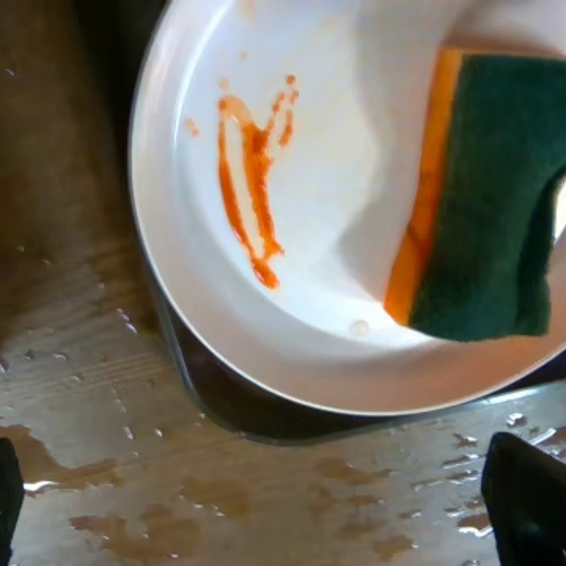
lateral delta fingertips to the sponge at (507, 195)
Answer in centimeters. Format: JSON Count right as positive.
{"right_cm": 8.4}
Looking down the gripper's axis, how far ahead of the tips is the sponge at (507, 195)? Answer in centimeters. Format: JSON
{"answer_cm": 9.5}
